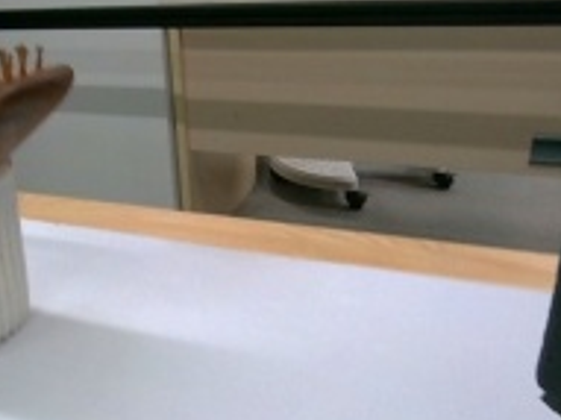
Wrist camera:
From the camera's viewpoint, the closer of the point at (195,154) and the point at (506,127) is the point at (506,127).
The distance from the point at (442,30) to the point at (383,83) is sixteen centimetres.
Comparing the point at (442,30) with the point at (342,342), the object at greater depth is the point at (442,30).
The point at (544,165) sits one hundred forty-two centimetres from the camera.
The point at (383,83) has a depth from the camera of one hundred forty-four centimetres.
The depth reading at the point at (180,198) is one hundred sixty-six centimetres.
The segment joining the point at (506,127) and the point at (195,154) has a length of seventy-three centimetres.
